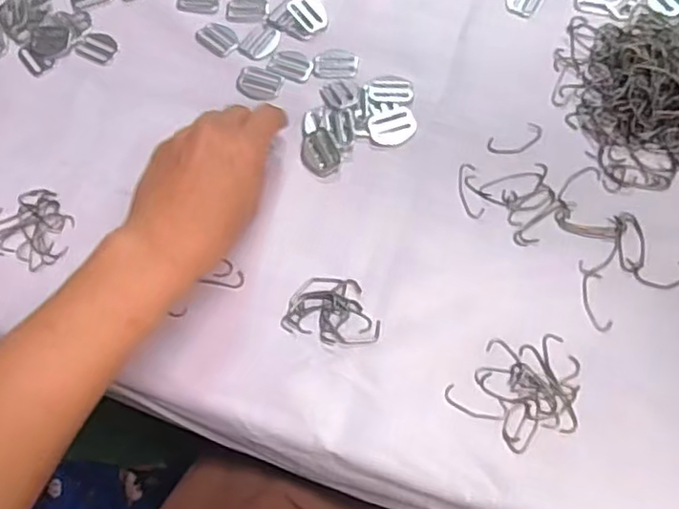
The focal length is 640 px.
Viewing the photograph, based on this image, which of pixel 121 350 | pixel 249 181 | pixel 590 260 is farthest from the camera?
pixel 590 260

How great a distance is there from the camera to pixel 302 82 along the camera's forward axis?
0.463 metres

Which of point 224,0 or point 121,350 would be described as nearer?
point 121,350

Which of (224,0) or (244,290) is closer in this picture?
(244,290)

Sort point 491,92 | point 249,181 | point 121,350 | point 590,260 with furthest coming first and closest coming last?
point 491,92 → point 590,260 → point 249,181 → point 121,350

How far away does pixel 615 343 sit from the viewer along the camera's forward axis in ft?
1.256

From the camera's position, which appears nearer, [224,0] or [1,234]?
[1,234]

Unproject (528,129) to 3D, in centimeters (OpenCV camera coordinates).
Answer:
(13.1, -8.7, 43.9)

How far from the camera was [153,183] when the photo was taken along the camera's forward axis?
34.4 cm

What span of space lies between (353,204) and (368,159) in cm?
3.6

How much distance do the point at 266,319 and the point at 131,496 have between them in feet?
1.633

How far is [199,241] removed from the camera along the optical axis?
1.096 ft

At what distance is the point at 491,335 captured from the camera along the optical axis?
38.7cm

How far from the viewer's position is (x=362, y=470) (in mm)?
369

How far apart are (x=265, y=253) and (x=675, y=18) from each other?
344 mm

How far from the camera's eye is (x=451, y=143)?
0.437m

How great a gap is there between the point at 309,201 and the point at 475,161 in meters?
0.116

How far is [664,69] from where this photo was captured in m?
0.428

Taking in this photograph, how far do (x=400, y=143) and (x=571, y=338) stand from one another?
0.169m

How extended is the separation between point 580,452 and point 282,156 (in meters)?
0.262

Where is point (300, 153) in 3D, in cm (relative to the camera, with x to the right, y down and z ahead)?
(-2.7, -7.0, 43.5)

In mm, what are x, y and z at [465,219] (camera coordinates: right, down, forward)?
(83, -23, 416)

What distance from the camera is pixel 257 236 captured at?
1.362 ft
